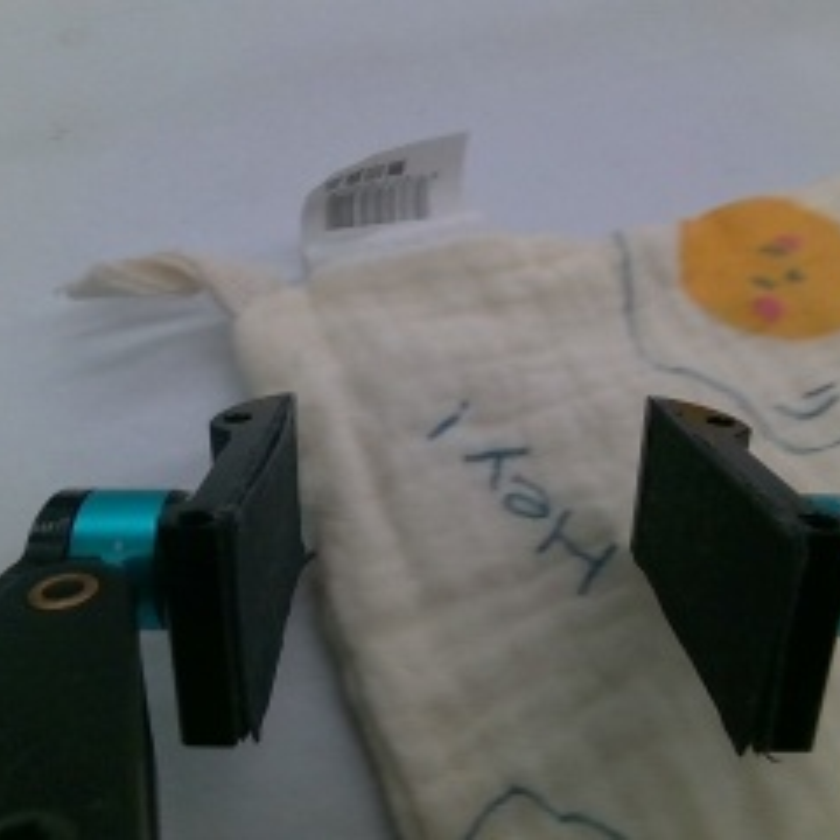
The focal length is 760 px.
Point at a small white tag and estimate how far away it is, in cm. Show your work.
Pixel: (383, 204)
Edges: (301, 217), (459, 185)
Apparent size = √((459 − 301)² + (217 − 185)²) = 161 px
True size ≈ 3.2 cm
Depth = focal length × true size ÷ apparent size = 760 × 3.2 ÷ 161 = 15.1 cm
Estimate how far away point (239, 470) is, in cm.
7.8
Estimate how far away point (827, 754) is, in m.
0.10
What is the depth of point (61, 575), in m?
0.07
